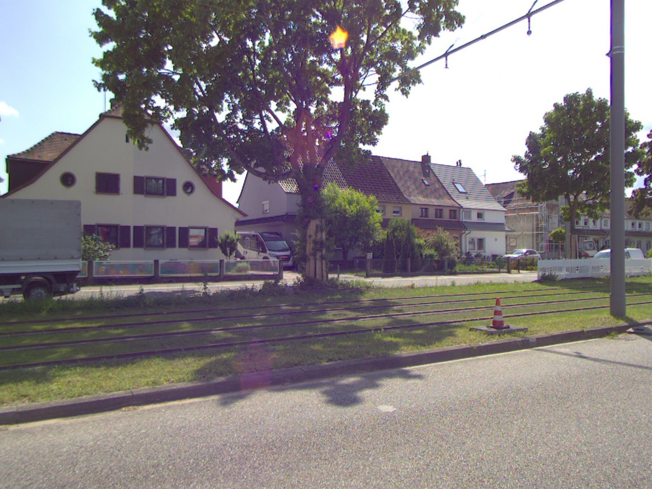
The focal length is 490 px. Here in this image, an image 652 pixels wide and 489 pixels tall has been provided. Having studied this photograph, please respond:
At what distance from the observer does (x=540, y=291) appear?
17298mm

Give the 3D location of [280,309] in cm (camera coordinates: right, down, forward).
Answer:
(-110, 152, 1180)

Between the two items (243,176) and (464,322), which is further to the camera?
(243,176)

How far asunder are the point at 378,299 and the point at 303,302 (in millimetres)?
2224

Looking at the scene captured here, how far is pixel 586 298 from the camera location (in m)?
15.0

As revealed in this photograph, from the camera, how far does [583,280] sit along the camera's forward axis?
2276 centimetres

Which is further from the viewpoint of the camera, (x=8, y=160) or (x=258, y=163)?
(x=8, y=160)

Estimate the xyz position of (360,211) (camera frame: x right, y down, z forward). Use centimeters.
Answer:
(249, -231, 3545)

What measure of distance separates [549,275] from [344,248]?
1563cm

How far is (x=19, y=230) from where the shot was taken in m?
12.5

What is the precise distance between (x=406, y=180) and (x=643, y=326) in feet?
126

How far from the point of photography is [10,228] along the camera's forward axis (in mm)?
12342

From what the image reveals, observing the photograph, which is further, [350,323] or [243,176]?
[243,176]

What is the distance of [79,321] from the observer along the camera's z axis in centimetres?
987

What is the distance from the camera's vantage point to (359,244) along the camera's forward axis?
3821 cm

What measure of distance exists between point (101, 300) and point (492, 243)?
44.9 metres

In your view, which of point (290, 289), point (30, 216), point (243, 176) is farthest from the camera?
point (243, 176)

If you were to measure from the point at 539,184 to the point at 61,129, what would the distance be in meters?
27.7

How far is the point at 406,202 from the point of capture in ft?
146

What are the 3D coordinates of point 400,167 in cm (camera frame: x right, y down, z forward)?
(731, -729, 4857)

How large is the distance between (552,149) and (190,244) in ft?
68.0

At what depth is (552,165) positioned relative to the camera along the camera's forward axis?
2586 cm

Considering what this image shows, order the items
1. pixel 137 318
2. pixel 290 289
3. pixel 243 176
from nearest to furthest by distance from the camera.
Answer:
1. pixel 137 318
2. pixel 290 289
3. pixel 243 176
